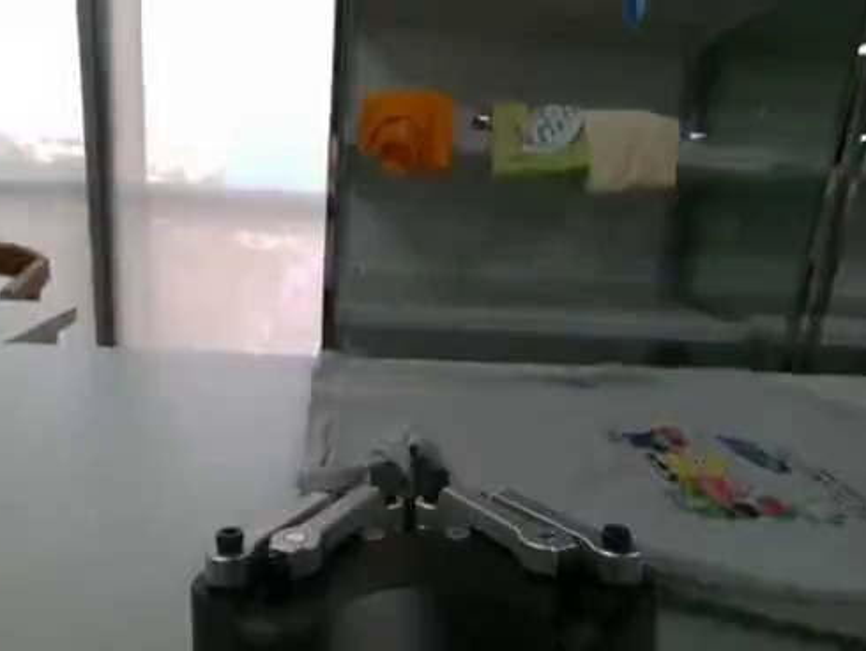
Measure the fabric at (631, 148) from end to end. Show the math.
Physical size ≈ 15.3 cm
Opposite edges: (631, 110), (631, 188)
Apparent size = 188 - 110 = 78 px
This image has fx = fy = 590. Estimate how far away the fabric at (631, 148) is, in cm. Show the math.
Depth = focal length * physical size / apparent size = 590 * 15.3 / 78 = 115.7 cm
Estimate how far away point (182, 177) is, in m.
1.716
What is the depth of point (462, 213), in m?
1.535
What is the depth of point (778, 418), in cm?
55.9
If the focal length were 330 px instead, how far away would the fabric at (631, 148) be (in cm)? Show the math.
Depth = focal length * physical size / apparent size = 330 * 15.3 / 78 = 64.7 cm
